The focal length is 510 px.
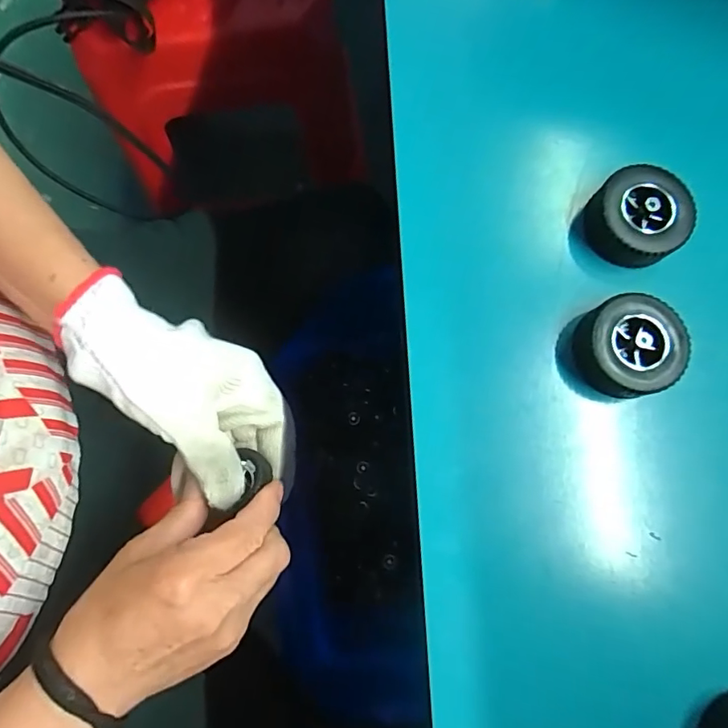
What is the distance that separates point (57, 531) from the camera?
0.279m

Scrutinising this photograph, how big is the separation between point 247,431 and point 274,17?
457 mm

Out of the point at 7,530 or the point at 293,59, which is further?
the point at 293,59

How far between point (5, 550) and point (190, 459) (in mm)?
98

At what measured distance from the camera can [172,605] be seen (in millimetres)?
218

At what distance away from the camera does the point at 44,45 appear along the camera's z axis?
1.730 ft

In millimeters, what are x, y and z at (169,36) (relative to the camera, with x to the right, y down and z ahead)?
(-199, -336, 520)

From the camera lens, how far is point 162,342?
0.268 meters

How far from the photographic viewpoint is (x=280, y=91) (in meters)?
0.582

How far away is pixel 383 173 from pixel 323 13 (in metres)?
0.167

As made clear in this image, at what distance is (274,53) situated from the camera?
54.9cm

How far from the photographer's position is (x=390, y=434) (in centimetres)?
88.3

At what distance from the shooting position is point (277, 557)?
25.6cm

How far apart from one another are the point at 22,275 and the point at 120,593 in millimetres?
166

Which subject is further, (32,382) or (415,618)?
(415,618)

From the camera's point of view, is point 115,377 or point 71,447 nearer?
point 115,377

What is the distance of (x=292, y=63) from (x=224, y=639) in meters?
0.557

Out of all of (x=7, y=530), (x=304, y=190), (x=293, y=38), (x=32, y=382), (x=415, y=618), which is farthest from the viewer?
(x=415, y=618)

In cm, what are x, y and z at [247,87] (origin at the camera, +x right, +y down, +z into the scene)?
(-13.4, -31.7, 58.2)

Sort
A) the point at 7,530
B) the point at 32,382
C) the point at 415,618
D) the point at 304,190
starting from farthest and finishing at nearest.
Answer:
1. the point at 415,618
2. the point at 304,190
3. the point at 32,382
4. the point at 7,530

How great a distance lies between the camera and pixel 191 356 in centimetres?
27.1

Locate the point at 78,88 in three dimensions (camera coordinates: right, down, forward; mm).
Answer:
(-320, -309, 568)
